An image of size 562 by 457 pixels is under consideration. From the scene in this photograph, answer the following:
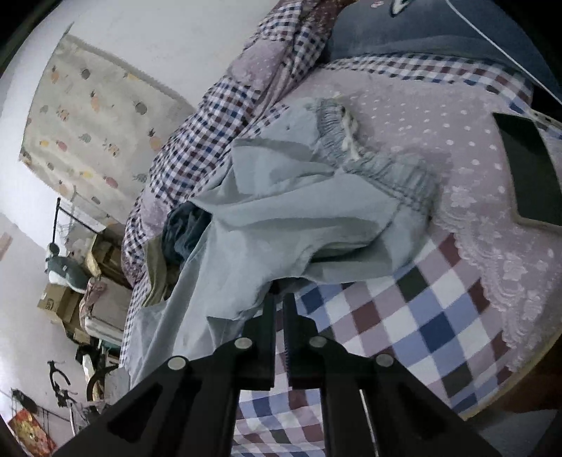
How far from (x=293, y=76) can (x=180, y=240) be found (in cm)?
75.5

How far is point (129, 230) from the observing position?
1.03 meters

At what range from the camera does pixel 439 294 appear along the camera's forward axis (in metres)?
0.14

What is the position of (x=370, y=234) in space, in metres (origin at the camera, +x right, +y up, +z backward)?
(0.088, 0.009, -0.193)

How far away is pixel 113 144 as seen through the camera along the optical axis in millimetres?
1039

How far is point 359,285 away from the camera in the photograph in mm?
198

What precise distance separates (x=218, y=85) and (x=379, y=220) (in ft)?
3.17

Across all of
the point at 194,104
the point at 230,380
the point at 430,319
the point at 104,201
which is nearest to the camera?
the point at 230,380

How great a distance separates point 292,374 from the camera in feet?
0.22

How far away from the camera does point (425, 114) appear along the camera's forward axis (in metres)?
0.22

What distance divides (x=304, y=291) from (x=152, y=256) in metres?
0.50

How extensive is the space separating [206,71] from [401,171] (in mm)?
1332

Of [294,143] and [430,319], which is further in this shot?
[294,143]

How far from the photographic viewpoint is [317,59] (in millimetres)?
677

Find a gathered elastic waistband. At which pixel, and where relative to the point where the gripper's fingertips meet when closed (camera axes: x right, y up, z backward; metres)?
[401, 177], offset (0.112, 0.097, -0.038)

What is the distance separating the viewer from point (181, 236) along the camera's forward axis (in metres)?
0.55

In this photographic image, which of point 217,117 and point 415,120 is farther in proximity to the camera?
point 217,117

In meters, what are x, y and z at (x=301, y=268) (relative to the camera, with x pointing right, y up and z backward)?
(0.021, -0.022, -0.184)
